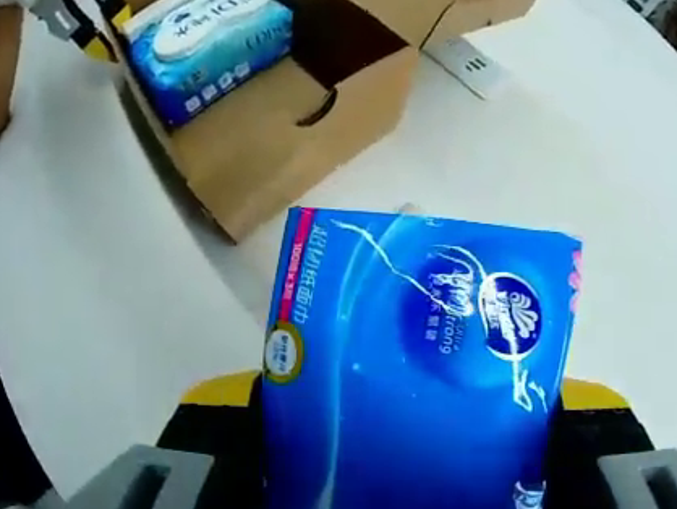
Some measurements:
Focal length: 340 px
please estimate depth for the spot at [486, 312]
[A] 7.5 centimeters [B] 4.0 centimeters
A
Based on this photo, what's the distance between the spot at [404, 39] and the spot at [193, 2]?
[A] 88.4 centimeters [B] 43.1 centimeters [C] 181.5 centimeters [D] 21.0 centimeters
D
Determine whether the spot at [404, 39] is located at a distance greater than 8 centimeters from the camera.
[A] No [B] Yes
B
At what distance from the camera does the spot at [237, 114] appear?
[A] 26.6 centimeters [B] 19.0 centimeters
A
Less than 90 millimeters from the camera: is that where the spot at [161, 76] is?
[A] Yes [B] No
B
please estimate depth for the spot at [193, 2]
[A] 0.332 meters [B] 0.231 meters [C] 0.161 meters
B
